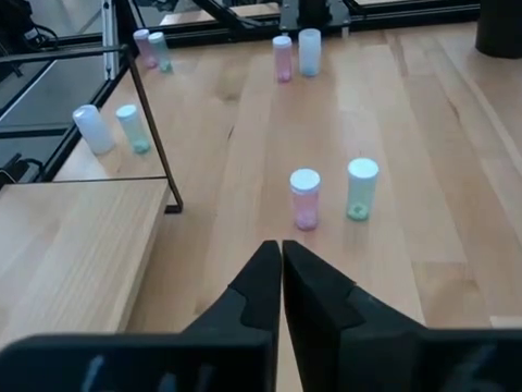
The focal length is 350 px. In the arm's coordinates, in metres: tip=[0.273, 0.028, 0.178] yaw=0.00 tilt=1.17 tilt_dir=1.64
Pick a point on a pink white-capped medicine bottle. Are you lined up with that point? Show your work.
Pink white-capped medicine bottle: at (305, 179)
Where the gripper would land if lowered vertically: below the image
Offset right in the image ~ 0.017 m
Offset up in the image ~ 0.171 m
Image right, in the arm's axes = (cos(yaw), sin(yaw)) = (cos(0.00), sin(0.00)) = (1.000, 0.000)
Image up, in the arm's axes = (-sin(yaw), cos(yaw)) = (0.000, 1.000)
Move = offset right * image right + offset up * image up = 0.017 * (1.000, 0.000) + 0.171 * (0.000, 1.000) = (0.017, 0.171) m
New position = tip + move = (0.273, 0.028) + (0.017, 0.171) = (0.290, 0.199) m
Distance to move = sqrt(0.017**2 + 0.171**2) = 0.172 m
Lined up (within 0.02 m)? 0.172 >= 0.02, so no
